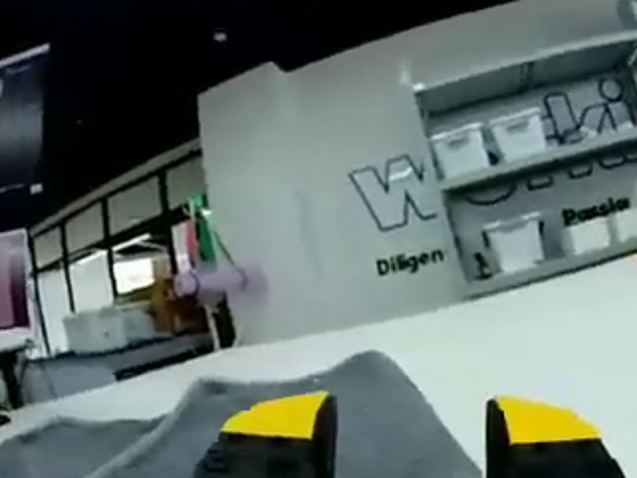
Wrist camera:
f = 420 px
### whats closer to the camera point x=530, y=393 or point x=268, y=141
point x=530, y=393

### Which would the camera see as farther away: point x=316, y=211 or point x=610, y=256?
point x=316, y=211

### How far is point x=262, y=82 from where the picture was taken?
3.09 m

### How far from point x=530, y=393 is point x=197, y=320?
2.98 m

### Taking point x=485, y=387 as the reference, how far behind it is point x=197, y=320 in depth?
2.68 m

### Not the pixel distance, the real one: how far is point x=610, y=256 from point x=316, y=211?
1.98 m

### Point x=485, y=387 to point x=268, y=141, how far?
2.88 m

